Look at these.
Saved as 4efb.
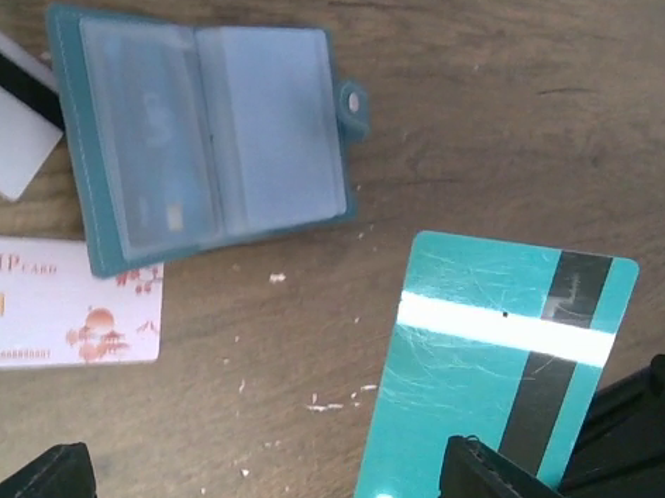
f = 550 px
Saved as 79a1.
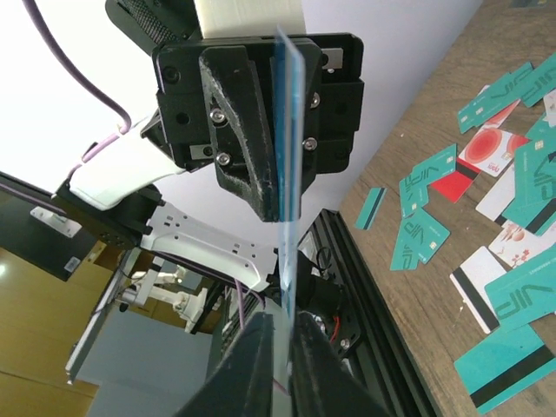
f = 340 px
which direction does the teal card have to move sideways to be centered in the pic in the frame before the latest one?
left
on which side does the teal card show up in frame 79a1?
right
